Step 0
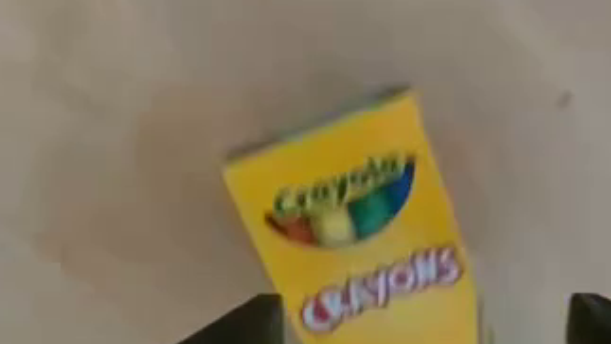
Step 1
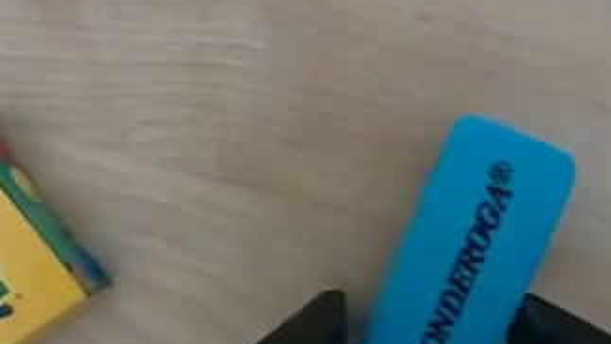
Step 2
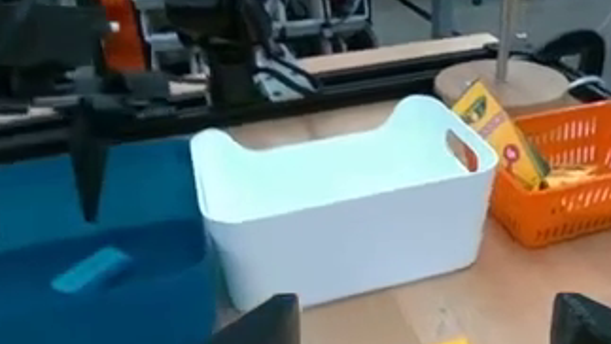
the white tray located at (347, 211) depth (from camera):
36.9 centimetres
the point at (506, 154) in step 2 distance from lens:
48.5 centimetres
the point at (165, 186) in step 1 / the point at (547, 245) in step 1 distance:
5.9 centimetres
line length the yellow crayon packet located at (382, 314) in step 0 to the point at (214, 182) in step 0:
4.4 centimetres
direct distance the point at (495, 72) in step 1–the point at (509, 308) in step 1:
3.7 centimetres
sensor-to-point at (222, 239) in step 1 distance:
9.9 centimetres
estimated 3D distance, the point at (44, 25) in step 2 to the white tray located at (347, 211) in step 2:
19.7 centimetres
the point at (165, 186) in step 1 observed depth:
9.8 centimetres
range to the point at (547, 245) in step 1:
8.8 centimetres
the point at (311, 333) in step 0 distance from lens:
12.5 centimetres
